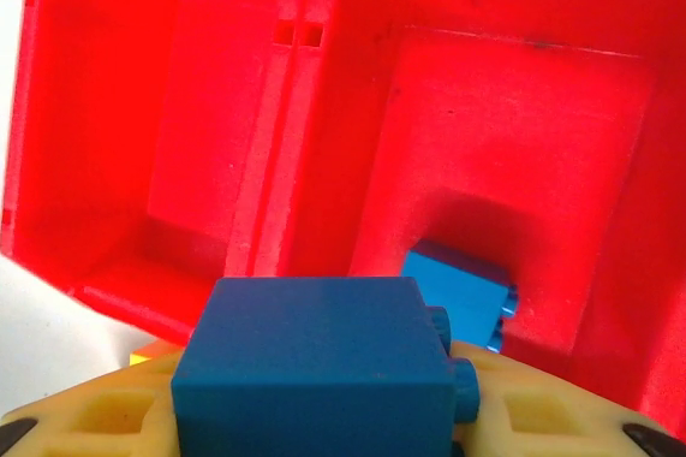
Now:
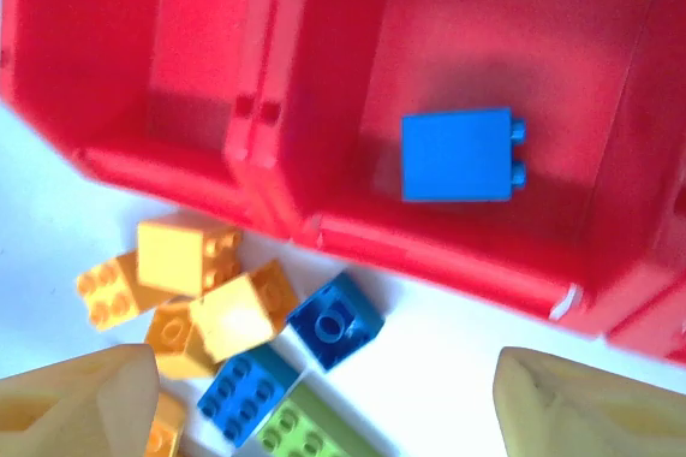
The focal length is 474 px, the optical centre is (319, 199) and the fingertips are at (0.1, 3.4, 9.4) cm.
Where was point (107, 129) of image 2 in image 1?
[102, 262]
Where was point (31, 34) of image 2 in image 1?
[33, 193]
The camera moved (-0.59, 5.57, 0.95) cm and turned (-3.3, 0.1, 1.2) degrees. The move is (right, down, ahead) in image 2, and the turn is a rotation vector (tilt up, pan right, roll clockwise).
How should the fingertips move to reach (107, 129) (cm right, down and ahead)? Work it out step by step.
Same point in image 1: (102, 262)
Lens distortion: small
Without the rotation = (102, 262) rotated by (3.3, -0.1, -1.2) degrees = (103, 239)
Parallax in y = 239 − 129 = 110 px
Pixels from centre = 239 − 199 = 40 px
Depth = (focal length × move down − pixels from centre × move ahead) / parallax = (474 × 5.57 − 40 × 0.95) / 110 = (2640.18 − 38) / 110 = 2602.18 / 110 = 23.7 cm
Right of the camera = (x − centre x) × depth / focal length = (107 − 319) × 23.7 / 474 = -10.6 cm
Down from the camera = (y − centre y) × depth / focal length = (129 − 199) × 23.7 / 474 = -3.5 cm
Offset = (right, down, depth) − fingertips = (-10.6, -3.5, 23.7) − (0.1, 3.4, 9.4) = (-10.7, -6.9, 14.3) cm
Would the fingertips close on that exact spot? no
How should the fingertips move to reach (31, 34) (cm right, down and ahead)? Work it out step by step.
Same point in image 1: (33, 193)
Lens distortion: small
Without the rotation = (33, 193) rotated by (3.3, -0.1, -1.2) degrees = (31, 172)
Parallax in y = 172 − 34 = 138 px
Pixels from centre = 172 − 199 = -27 px
Depth = (focal length × move down − pixels from centre × move ahead) / parallax = (474 × 5.57 − (-27) × 0.95) / 138 = (2640.18 − (-25.65)) / 138 = 2665.83 / 138 = 19.3 cm
Right of the camera ≈ -11.9 cm
Down from the camera ≈ -6.8 cm
Offset = (right, down, depth) − fingertips = (-11.9, -6.8, 19.3) − (0.1, 3.4, 9.4) = (-12.0, -10.2, 9.9) cm
Would the fingertips close on that exact spot? no
